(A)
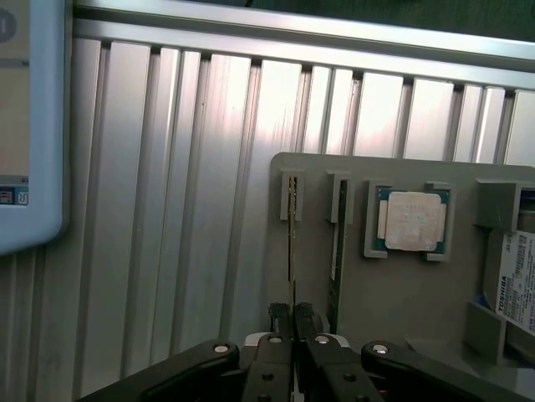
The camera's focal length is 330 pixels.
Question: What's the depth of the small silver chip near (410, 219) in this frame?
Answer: 241 millimeters

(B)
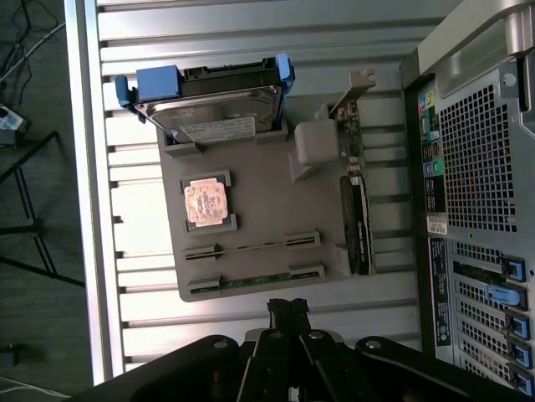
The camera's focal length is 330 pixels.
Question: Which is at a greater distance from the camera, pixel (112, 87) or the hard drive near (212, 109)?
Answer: pixel (112, 87)

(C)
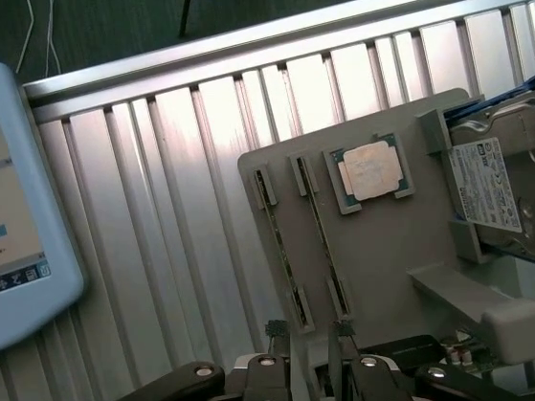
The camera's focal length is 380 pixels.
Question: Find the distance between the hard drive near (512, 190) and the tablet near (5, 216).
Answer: 378 millimeters

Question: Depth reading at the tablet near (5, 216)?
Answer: 317 millimeters

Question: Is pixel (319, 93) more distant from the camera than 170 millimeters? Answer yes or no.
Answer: yes

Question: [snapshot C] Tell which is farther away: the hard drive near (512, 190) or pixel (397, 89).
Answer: pixel (397, 89)

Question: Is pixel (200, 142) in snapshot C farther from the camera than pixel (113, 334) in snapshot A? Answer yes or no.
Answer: yes

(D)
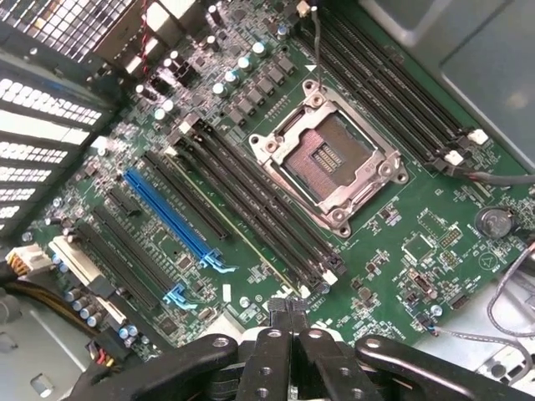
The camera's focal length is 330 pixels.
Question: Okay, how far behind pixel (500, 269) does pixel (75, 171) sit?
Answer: 37 millimeters

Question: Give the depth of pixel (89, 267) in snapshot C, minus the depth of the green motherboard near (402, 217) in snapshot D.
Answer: 107 millimeters

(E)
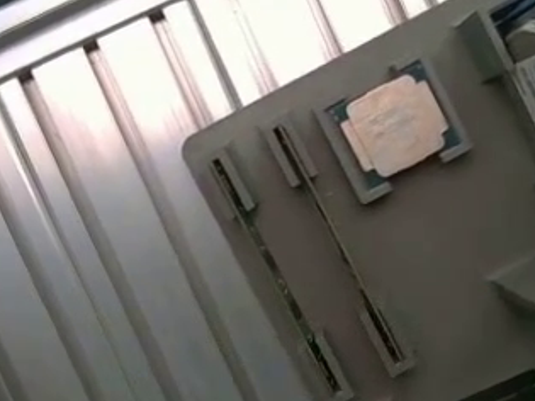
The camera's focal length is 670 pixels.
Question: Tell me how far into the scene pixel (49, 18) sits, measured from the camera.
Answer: 367 millimeters

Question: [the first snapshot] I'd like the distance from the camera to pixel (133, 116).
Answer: 260 millimeters

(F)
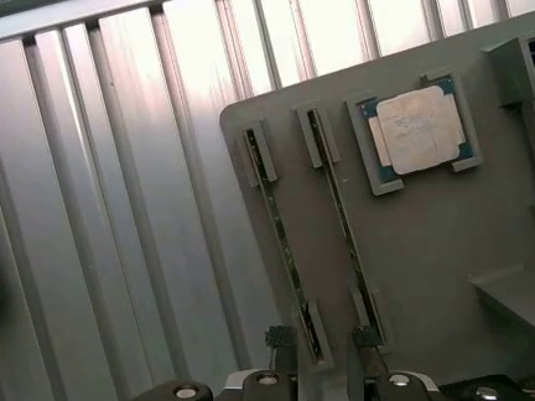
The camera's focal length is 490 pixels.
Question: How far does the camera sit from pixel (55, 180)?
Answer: 302 millimeters

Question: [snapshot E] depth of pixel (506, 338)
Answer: 358 millimeters

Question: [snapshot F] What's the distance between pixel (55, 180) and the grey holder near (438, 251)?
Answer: 235 millimeters

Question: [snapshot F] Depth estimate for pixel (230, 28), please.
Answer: 290 millimeters

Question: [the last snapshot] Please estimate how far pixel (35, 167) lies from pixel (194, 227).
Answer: 104 millimeters

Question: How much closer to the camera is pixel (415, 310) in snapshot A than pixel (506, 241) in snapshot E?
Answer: 98 millimeters

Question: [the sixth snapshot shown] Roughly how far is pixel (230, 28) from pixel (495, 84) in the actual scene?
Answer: 159 millimeters

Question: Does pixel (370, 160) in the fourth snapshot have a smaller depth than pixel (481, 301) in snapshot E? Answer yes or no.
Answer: yes

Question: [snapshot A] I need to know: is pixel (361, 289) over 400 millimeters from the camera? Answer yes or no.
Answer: no

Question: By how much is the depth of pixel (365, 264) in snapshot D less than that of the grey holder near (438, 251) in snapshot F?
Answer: 42 millimeters

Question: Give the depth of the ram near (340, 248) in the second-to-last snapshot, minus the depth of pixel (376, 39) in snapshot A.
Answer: 93 millimeters

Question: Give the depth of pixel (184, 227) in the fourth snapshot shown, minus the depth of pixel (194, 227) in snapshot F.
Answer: -47 millimeters

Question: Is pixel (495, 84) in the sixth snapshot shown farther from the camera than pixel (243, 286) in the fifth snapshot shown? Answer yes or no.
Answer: no

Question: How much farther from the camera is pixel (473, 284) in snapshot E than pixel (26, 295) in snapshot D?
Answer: 102 millimeters

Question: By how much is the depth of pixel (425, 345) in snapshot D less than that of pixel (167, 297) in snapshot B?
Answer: 110 millimeters

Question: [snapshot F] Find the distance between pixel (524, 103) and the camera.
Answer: 262 millimeters

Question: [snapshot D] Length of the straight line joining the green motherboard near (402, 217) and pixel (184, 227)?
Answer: 163 millimeters

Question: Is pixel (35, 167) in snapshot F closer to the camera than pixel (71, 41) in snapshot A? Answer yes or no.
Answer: no

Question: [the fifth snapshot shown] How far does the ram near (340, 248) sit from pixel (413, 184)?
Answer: 54 millimeters

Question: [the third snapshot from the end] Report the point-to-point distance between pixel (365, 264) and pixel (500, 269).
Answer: 95 millimeters

